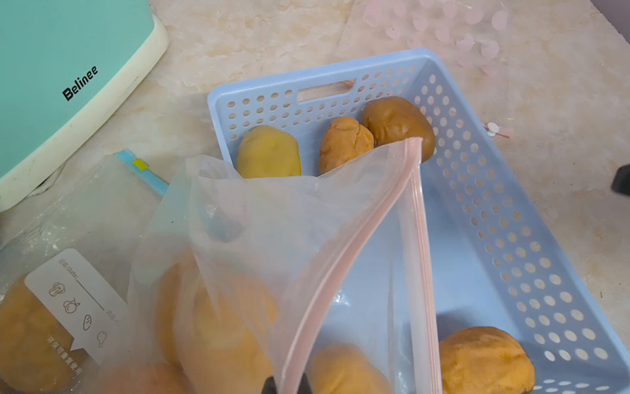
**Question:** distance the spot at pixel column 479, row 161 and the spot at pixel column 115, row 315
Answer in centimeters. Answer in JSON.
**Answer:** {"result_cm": 36.0}

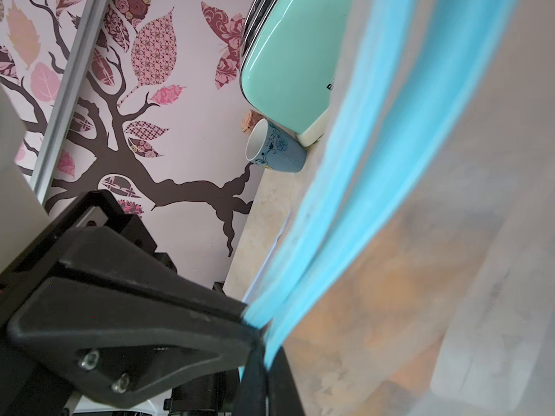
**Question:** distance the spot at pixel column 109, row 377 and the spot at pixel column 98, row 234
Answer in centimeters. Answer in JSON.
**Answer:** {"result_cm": 5.5}

